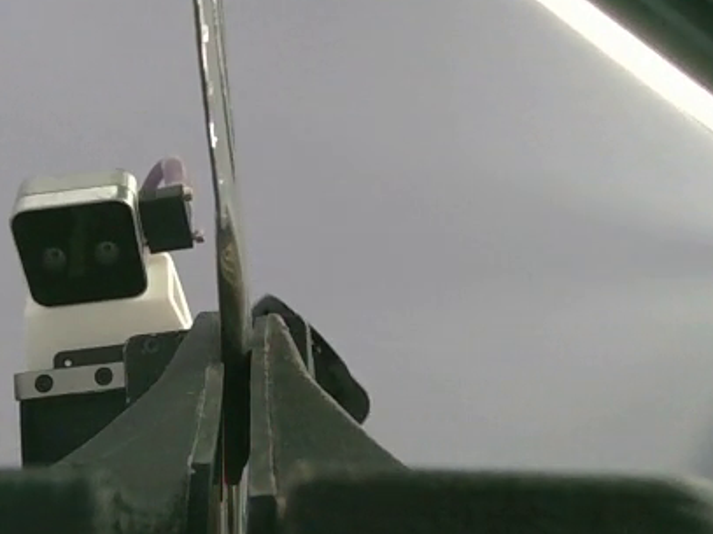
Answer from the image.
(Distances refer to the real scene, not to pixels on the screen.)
For the log: distance between the spot at [69, 132] and the spot at [677, 146]? Reply in plain English. The straight-line distance between the spot at [69, 132] and the spot at [677, 146] is 641 mm.
For the log: distance between the spot at [426, 156] and the spot at [197, 449]? Reply in plain English. The straight-line distance between the spot at [426, 156] and the spot at [197, 449] is 715 mm.
For the log: distance between the spot at [163, 461] and the spot at [120, 281]? Reply in plain English. The straight-line distance between the spot at [163, 461] and the spot at [120, 281] is 193 mm.
